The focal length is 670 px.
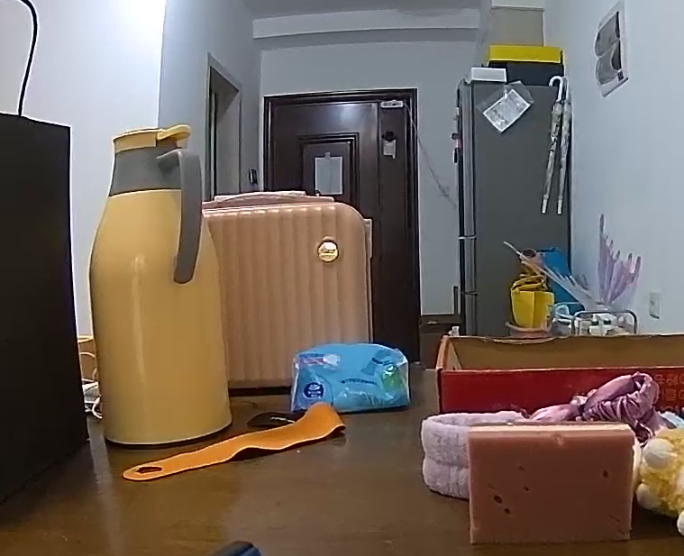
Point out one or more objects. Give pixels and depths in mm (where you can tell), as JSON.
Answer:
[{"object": "blue packet", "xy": [348, 375], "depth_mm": 739}, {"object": "pink sponge block", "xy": [550, 485], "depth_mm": 368}, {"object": "yellow thermos", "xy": [153, 294], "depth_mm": 634}, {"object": "orange strap", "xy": [241, 448], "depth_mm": 610}, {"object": "red cardboard box", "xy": [606, 369]}, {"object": "pink headband", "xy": [443, 451], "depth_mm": 461}]

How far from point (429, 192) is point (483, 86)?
5.886 ft

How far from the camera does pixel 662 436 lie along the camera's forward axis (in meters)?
0.389

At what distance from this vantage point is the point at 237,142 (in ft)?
15.217

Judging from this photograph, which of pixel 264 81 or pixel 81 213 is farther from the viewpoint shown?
pixel 264 81

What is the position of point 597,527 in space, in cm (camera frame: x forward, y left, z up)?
(36.4, -15.1, -14.9)

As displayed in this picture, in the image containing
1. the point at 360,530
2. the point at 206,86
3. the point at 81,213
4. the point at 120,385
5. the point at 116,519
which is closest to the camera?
the point at 360,530

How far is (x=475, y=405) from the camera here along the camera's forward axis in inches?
22.80

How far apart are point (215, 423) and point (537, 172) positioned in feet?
9.753

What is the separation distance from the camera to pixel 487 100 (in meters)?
3.363

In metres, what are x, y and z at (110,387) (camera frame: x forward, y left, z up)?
(0.646, 0.236, -0.102)

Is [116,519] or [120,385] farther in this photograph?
[120,385]

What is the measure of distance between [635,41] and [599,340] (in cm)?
190.4

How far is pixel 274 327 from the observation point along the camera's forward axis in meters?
0.849

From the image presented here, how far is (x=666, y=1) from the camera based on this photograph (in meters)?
1.897

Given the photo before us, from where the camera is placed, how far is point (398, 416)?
0.701m

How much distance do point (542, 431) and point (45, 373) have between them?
466 mm

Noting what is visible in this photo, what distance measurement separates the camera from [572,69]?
3.186 m
